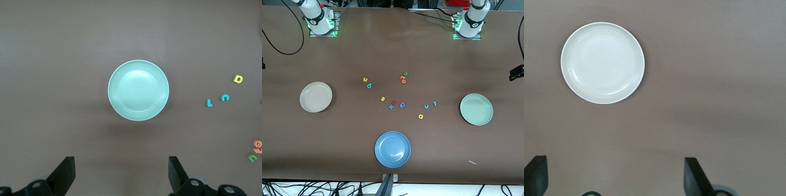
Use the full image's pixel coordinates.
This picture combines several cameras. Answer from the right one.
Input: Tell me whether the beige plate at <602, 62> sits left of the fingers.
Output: yes
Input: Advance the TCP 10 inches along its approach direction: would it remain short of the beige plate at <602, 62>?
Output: yes
